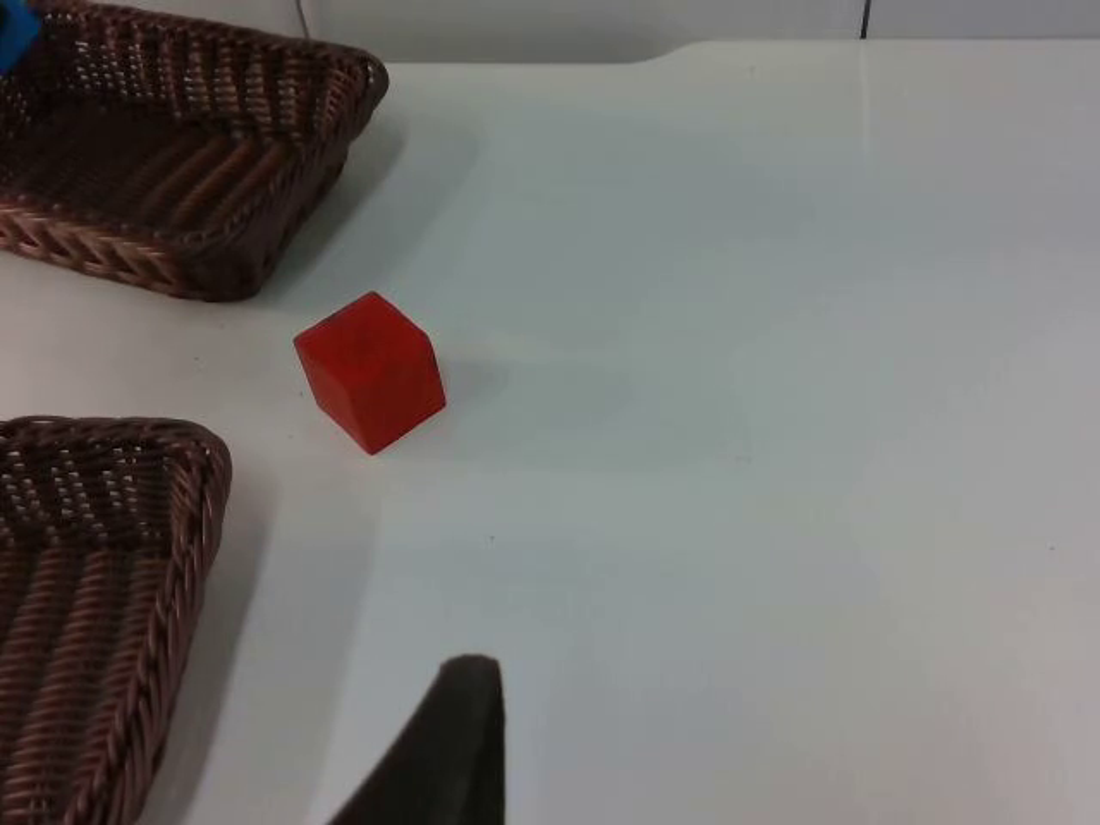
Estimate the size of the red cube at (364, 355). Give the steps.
Actual size ≈ 6.5 cm
Endpoints: (339, 313), (408, 429)
Size in the image = √((408 - 339)² + (429 - 313)²) = 135 px
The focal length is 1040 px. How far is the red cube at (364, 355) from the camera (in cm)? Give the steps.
Distance = focal length · actual size / size in the image = 1040 · 6.5 / 135 = 50.1 cm
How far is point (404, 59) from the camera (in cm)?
77.7
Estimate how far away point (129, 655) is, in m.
0.43
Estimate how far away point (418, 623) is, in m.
0.45
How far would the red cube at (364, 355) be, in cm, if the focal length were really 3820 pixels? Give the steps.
Distance = focal length · actual size / size in the image = 3820 · 6.5 / 135 = 183.9 cm
